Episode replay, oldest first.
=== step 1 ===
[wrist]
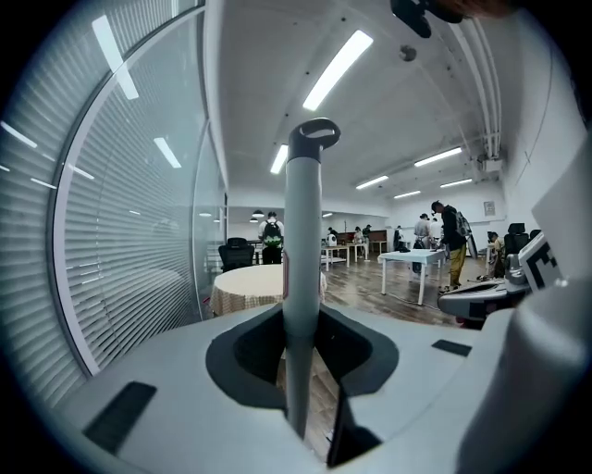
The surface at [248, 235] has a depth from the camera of 5.62 m.
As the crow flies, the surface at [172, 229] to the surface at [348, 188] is 6.07 m.
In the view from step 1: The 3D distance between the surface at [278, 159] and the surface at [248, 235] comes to 3.62 m.
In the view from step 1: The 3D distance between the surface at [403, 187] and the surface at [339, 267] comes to 4.96 m.
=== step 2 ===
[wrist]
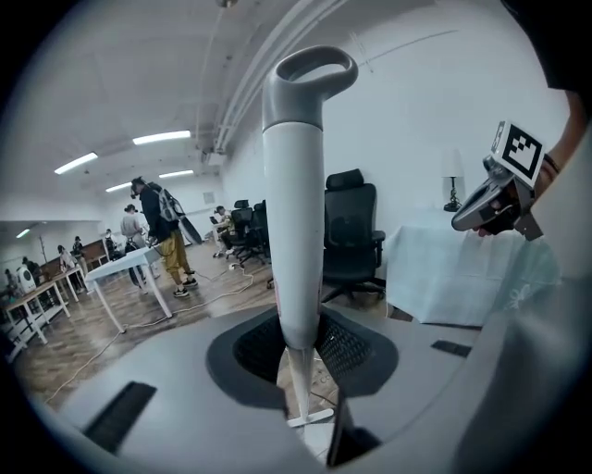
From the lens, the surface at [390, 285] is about 0.62 m away.
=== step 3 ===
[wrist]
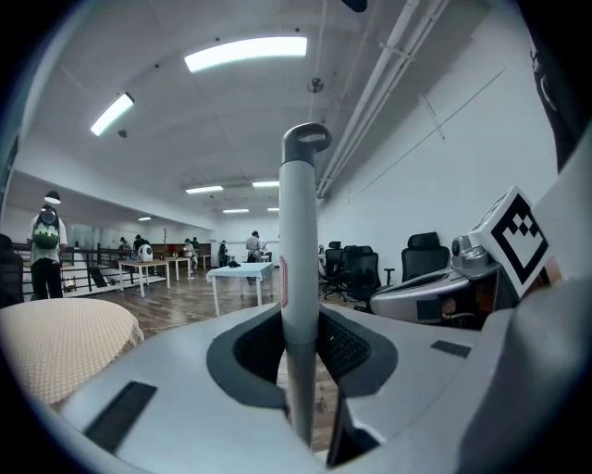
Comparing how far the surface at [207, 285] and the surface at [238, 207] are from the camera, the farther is the surface at [238, 207].
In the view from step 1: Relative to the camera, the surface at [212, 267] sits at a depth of 1.77 m.
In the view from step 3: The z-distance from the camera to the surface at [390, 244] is 1.88 m.
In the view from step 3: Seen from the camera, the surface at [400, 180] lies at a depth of 1.56 m.
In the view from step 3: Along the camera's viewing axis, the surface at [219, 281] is 4.17 m out.
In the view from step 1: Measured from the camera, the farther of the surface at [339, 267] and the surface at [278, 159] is the surface at [339, 267].
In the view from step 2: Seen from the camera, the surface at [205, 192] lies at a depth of 5.28 m.
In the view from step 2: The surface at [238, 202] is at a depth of 2.68 m.
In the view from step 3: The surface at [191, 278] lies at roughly 4.37 m from the camera.
